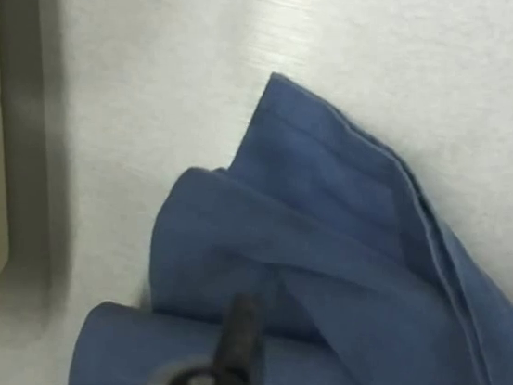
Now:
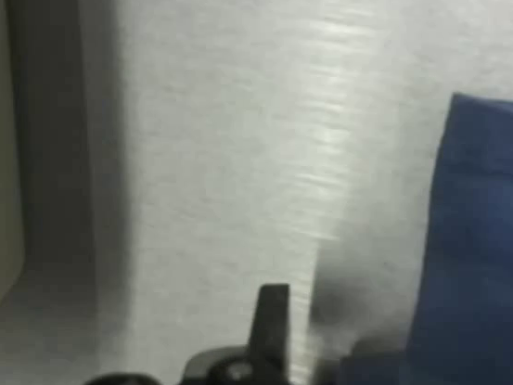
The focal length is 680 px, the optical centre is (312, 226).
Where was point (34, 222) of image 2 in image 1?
[15, 233]
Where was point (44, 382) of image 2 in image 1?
[17, 323]
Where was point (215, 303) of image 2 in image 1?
[116, 285]
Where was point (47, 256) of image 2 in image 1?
[22, 253]
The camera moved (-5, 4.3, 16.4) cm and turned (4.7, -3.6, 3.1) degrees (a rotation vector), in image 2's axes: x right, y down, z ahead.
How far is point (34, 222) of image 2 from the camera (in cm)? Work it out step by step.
Match in image 1: (15, 233)
Lens distortion: small
Corrected for the turn = (15, 233) rotated by (-4.7, 3.6, -3.1) degrees = (66, 303)
Disparity in y = 303 - 222 = 81 px
Pixels from centre = 303 - 226 = 77 px
Depth = (focal length · move down - pixels from centre · move ahead) / disparity = (680 · 4.3 - 77 · 16.4) / 81 = (2924 - 1262.8) / 81 = 1661.2 / 81 = 20.5 cm
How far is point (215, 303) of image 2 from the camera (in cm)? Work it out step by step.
Match in image 1: (116, 285)
Lens distortion: small
Corrected for the turn = (116, 285) rotated by (-4.7, 3.6, -3.1) degrees = (165, 350)
Disparity in x = 165 - 215 = -50 px
Pixels from centre = 165 - 312 = -147 px
Depth = (focal length · move right - pixels from centre · move ahead) / disparity = (680 · (-5) - (-147) · 16.4) / (-50) = (-3400 - (-2410.8)) / (-50) = -989.2 / (-50) = 19.8 cm
